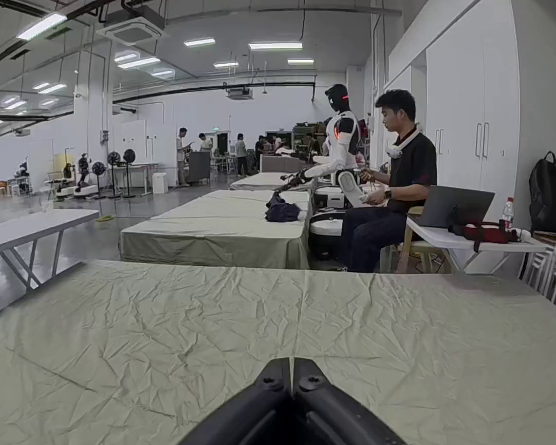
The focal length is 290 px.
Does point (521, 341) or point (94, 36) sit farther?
point (94, 36)

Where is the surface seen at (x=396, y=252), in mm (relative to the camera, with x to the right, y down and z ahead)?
(706, 178, 1638)

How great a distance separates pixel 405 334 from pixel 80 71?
30.304ft

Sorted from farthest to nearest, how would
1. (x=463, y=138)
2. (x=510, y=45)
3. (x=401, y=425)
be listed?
1. (x=463, y=138)
2. (x=510, y=45)
3. (x=401, y=425)

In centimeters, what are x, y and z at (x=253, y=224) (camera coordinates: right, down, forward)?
(-15.9, 0.9, 185.3)

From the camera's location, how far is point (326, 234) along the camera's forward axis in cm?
236.1

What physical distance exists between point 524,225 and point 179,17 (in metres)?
7.30

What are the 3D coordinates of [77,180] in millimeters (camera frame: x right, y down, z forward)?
(-5261, -1149, 6474)

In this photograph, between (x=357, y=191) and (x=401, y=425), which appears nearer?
(x=401, y=425)

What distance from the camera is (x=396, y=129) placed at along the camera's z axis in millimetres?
1642

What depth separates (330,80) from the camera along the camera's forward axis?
705.9 centimetres

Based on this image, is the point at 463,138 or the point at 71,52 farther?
the point at 71,52

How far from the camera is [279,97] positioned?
719.6 centimetres

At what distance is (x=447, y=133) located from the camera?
2.41 m

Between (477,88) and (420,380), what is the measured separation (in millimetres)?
2267

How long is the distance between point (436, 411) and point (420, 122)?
3927mm

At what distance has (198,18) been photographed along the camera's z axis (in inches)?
213.61

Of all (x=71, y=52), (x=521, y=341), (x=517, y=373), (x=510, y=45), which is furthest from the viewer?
(x=71, y=52)

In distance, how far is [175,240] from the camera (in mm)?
1620

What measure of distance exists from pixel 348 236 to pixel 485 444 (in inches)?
67.31

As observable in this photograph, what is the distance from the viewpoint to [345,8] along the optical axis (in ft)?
16.45

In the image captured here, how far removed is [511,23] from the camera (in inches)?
45.90

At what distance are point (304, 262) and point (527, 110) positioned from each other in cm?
169.5
